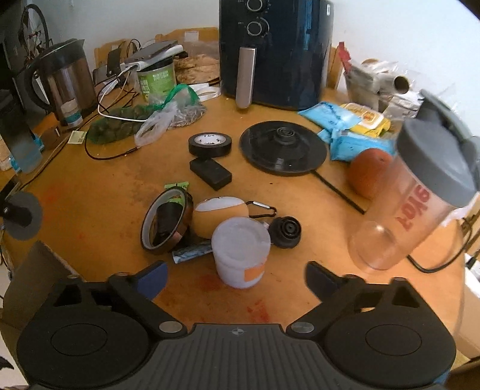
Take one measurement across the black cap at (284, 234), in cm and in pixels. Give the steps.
Actual span: about 3.8 cm
Opposite edges: (284, 216), (284, 248)
Apparent span = 248 - 216 = 32 px
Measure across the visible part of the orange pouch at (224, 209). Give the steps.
Actual span: about 6.4 cm
Opposite edges: (192, 227), (242, 200)
Apparent span = sqrt((242 - 192)^2 + (227 - 200)^2) = 57 px
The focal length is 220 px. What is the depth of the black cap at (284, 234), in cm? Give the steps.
Depth = focal length * actual span / apparent span = 220 * 3.8 / 32 = 26.1 cm
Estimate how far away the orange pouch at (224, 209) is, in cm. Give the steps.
Depth = focal length * actual span / apparent span = 220 * 6.4 / 57 = 24.7 cm
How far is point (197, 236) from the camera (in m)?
0.261
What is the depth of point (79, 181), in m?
0.346
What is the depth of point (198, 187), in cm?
32.9
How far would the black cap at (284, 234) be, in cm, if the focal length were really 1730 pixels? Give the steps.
Depth = focal length * actual span / apparent span = 1730 * 3.8 / 32 = 205.4 cm
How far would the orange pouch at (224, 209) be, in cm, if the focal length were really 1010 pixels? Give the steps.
Depth = focal length * actual span / apparent span = 1010 * 6.4 / 57 = 113.4 cm
